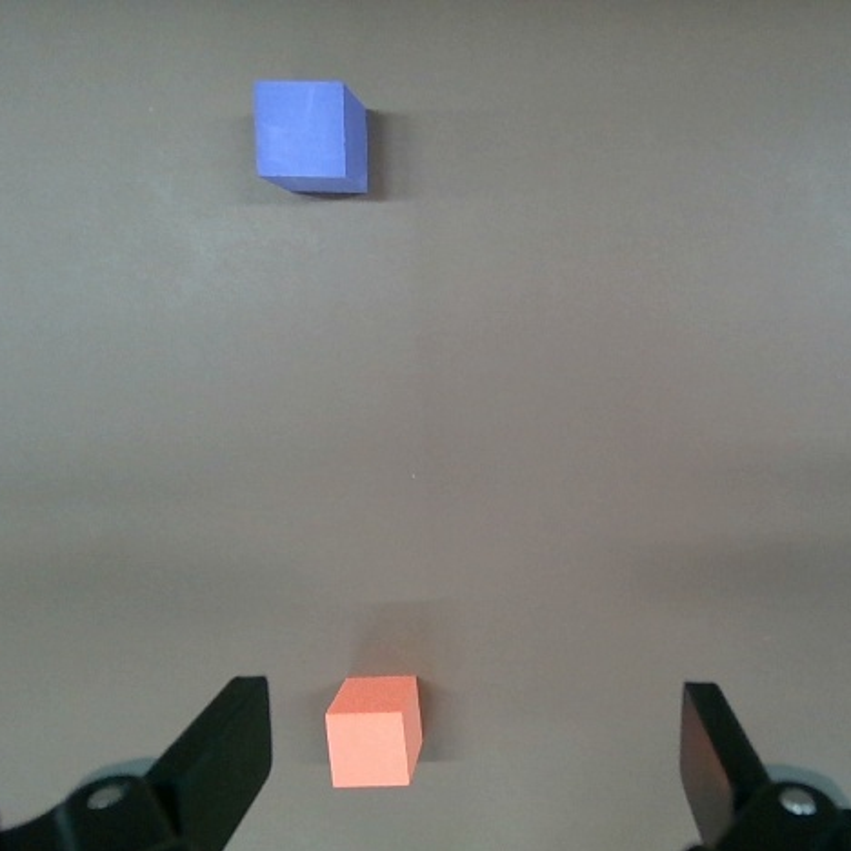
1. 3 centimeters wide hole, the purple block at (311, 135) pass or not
no
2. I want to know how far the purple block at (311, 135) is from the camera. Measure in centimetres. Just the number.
45.7
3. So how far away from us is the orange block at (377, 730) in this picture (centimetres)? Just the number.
54.0
